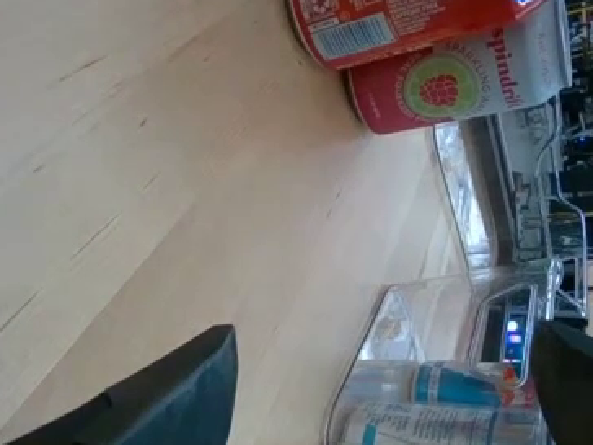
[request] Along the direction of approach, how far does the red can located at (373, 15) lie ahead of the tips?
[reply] Looks like 18.1 cm.
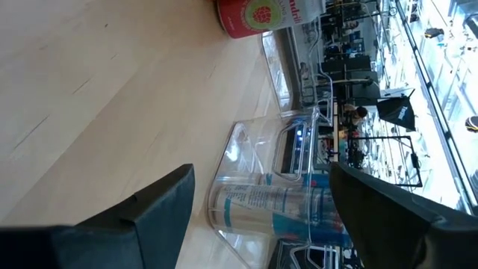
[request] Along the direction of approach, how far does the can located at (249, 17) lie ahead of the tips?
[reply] Looks like 21.1 cm.
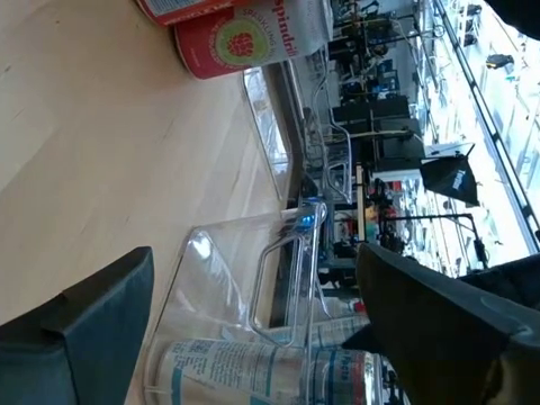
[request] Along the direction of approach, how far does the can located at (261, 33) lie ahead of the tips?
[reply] Looks like 20.0 cm.
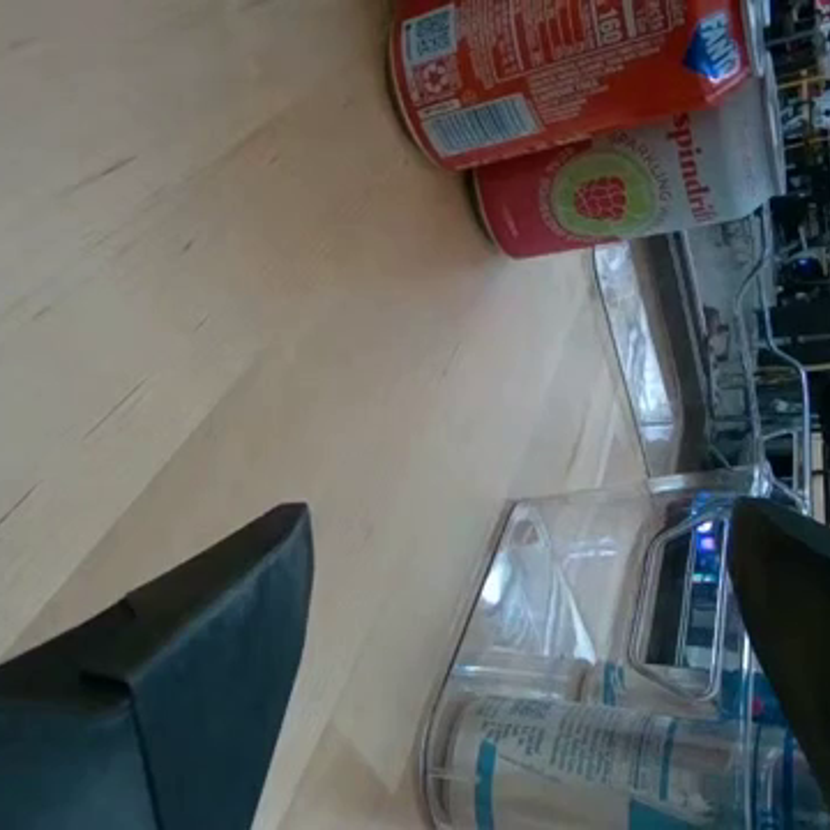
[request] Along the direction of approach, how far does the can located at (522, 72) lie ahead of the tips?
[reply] Looks like 17.6 cm.
